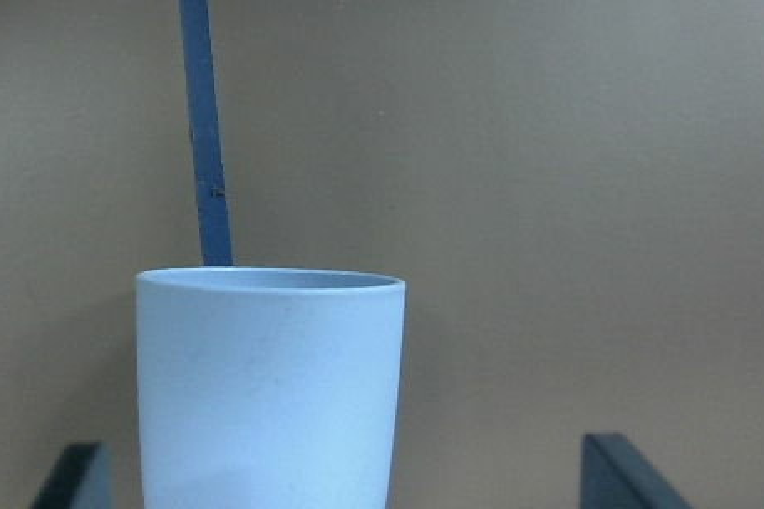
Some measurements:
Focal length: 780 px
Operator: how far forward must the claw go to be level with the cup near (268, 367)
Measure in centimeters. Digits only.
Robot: 5.8
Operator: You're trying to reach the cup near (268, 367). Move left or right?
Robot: left
